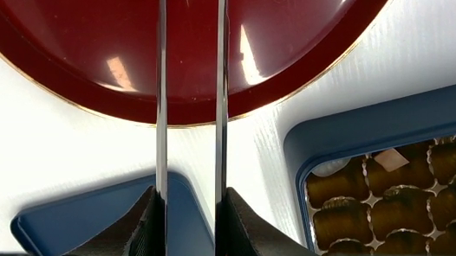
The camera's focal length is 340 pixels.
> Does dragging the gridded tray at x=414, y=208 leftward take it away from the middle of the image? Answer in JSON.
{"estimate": "no"}
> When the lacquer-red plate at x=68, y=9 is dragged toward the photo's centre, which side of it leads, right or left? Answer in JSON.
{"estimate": "right"}
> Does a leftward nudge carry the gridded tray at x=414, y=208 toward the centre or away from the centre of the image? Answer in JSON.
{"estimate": "toward the centre"}
